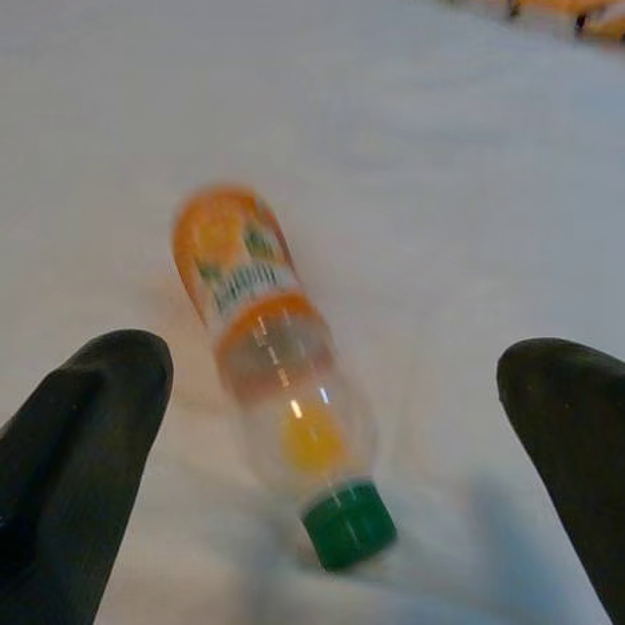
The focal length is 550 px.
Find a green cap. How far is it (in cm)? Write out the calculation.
Pixel: (351, 527)
Endpoints: (312, 543), (385, 506)
Apparent size = sqrt((385 - 312)^2 + (543 - 506)^2) = 82 px
Physical size ≈ 3.0 cm
Distance from the camera = focal length * physical size / apparent size = 550 * 3.0 / 82 = 20.1 cm
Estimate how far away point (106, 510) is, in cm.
7.5
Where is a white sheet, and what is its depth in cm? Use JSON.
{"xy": [485, 184], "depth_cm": 31.1}
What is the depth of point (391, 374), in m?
0.24
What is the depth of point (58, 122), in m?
0.44
